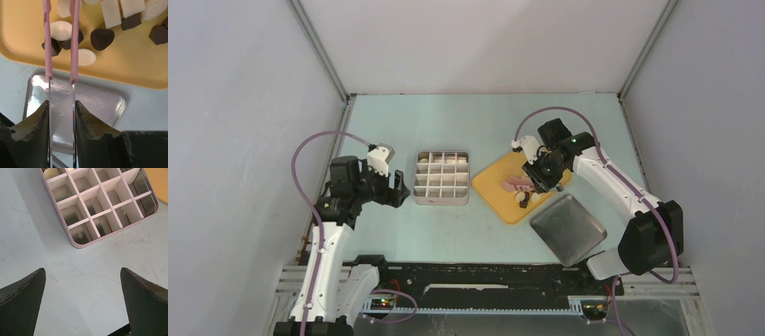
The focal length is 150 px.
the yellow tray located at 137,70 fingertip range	6.6 in.
